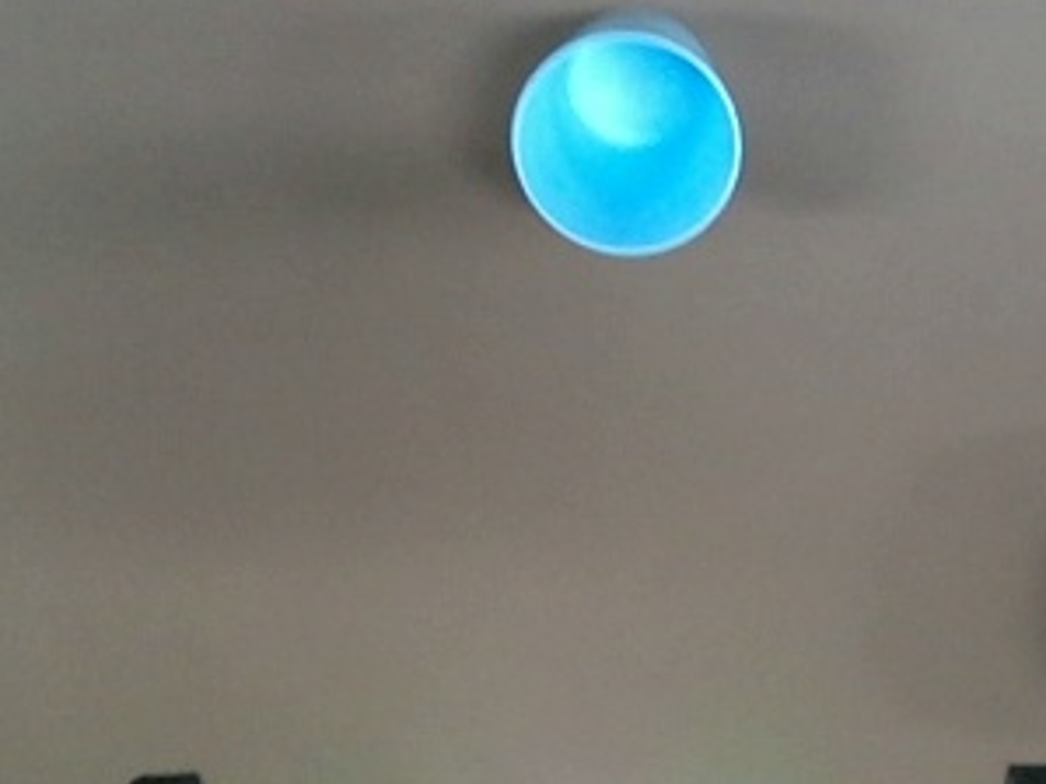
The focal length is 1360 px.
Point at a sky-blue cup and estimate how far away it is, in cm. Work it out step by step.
Location: (627, 120)
Edges: (532, 197), (721, 84)
Size in the image = sqrt((721 - 532)^2 + (197 - 84)^2) = 220 px
True size ≈ 8.4 cm
Distance = focal length * true size / size in the image = 1360 * 8.4 / 220 = 51.9 cm
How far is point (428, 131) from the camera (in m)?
0.54
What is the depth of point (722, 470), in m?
0.61
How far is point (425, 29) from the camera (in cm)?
52.6
